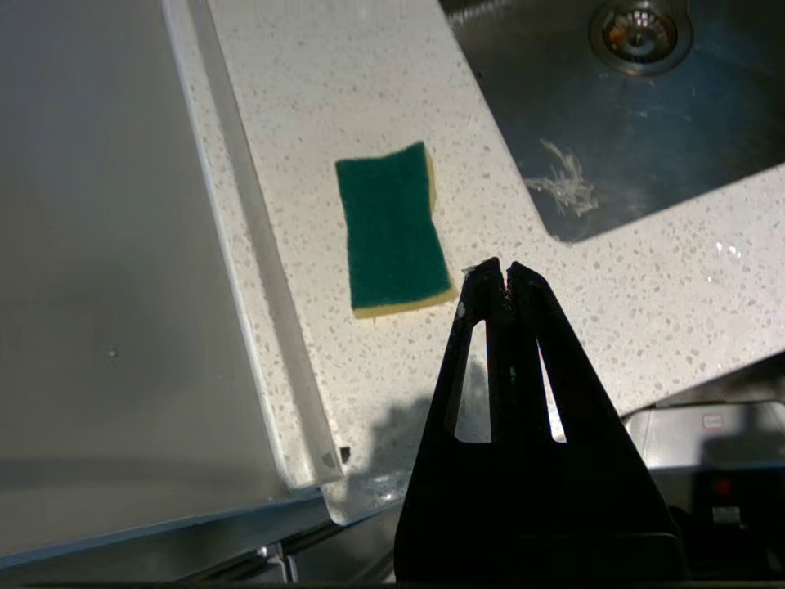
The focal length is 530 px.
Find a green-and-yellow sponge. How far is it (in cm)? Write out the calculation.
Location: (392, 230)
Endpoints: (346, 239), (432, 222)
Size in pixels = sqrt((432 - 346)**2 + (239 - 222)**2) = 88 px
Physical size ~ 5.2 cm
Distance = focal length * physical size / size in pixels = 530 * 5.2 / 88 = 31.3 cm
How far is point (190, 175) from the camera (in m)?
0.273
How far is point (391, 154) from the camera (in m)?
0.327
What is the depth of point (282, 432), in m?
0.248
